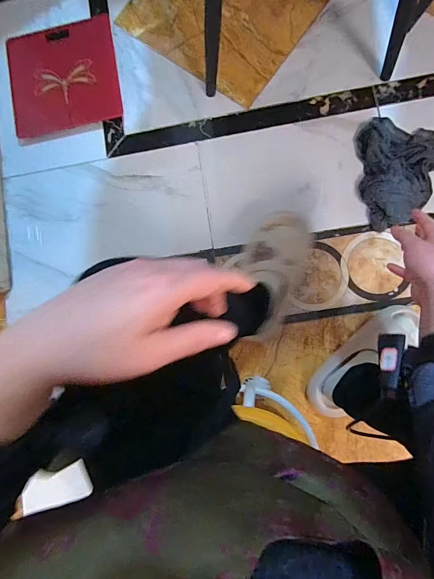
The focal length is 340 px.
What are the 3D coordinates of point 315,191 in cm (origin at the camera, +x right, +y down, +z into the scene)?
(21.6, -21.3, 75.1)

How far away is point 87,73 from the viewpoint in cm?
81.5

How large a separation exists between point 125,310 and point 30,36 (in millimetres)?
977

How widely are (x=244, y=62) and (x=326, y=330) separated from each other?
2.110 ft

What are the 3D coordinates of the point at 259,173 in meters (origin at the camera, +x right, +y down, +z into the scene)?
(0.094, -0.255, 0.757)

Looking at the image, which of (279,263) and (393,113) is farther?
(393,113)

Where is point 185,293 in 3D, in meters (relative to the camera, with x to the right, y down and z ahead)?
(-0.020, 0.003, 0.215)

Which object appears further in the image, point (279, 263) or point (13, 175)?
point (13, 175)

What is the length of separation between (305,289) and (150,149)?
0.483 metres

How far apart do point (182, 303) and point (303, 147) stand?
0.672m

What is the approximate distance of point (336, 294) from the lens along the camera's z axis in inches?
28.06

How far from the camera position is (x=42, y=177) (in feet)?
2.629

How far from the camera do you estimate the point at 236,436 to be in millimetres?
338

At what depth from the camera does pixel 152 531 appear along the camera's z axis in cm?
18.4

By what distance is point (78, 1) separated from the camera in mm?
870

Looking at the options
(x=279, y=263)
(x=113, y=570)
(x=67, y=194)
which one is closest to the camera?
(x=113, y=570)

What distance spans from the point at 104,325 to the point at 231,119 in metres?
0.736

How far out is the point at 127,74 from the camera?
2.683 feet

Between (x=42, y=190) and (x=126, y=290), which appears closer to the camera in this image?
(x=126, y=290)

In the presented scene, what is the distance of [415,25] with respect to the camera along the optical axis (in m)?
0.753

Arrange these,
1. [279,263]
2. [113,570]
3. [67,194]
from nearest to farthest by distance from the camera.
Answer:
[113,570] < [279,263] < [67,194]

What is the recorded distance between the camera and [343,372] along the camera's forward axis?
2.047 feet

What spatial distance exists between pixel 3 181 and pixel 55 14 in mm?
443
